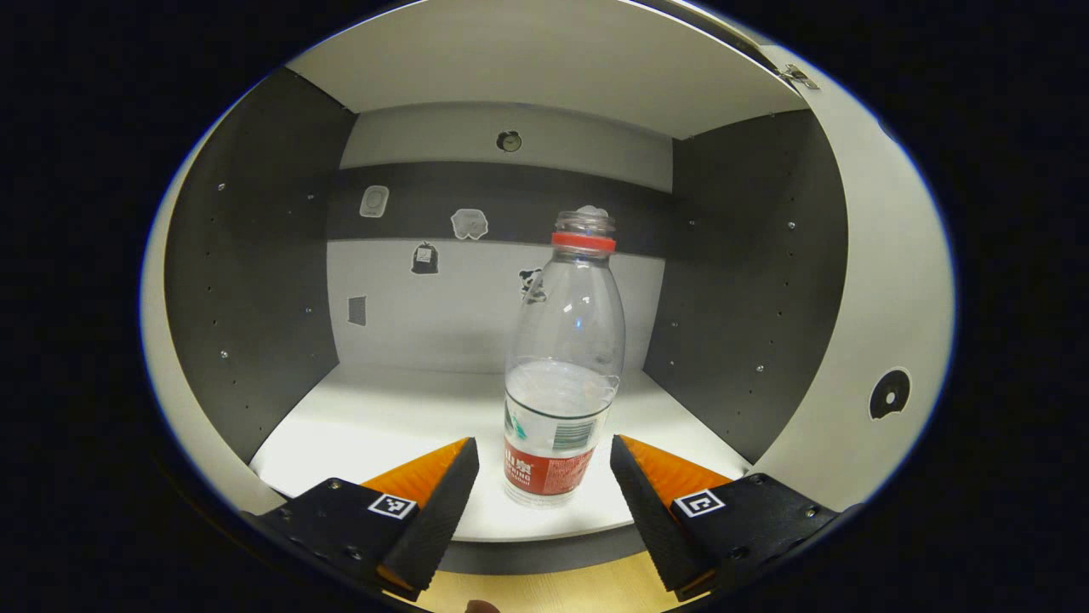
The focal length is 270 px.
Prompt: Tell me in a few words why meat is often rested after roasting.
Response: To keep its juices in

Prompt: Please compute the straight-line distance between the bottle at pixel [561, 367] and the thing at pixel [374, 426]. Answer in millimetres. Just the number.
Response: 238

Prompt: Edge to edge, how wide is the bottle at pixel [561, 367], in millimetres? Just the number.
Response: 59

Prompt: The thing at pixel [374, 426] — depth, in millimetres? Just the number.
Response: 222

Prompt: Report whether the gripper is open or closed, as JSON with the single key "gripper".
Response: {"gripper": "open"}

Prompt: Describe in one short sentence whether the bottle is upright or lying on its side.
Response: The bottle is standing upright.

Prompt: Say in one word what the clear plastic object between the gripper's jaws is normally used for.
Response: Drinking

